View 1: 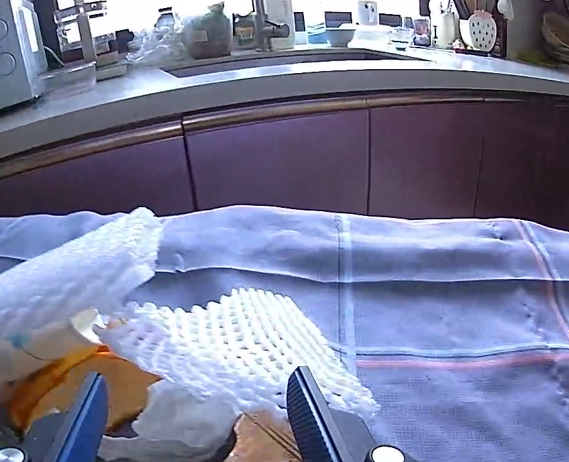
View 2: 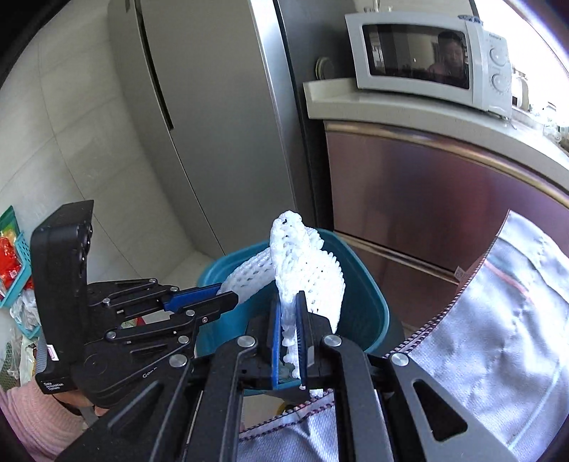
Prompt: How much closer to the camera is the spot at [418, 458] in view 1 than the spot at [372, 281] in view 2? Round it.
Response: 5 centimeters

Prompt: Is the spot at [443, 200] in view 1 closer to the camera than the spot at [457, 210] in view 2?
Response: No

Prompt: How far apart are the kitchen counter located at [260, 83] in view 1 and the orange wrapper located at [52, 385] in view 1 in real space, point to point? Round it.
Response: 59 centimeters

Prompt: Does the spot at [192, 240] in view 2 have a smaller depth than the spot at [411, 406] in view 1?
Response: No

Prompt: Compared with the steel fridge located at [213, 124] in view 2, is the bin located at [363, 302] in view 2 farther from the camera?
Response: No

